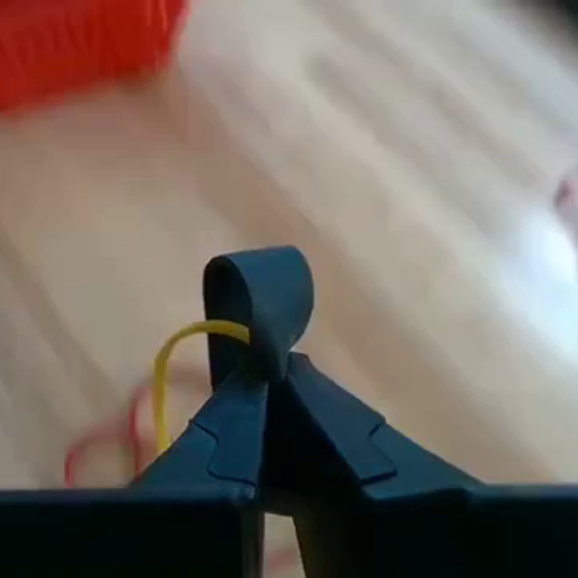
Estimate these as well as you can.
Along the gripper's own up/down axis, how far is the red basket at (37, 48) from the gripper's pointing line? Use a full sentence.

According to the wrist camera, the red basket at (37, 48) sits relative to the claw's center line at 7.3 cm up.

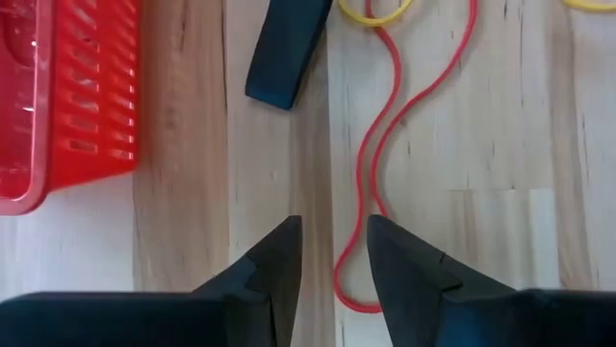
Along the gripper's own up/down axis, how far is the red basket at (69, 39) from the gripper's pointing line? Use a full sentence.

According to the wrist camera, the red basket at (69, 39) sits relative to the claw's center line at 6.2 cm up.

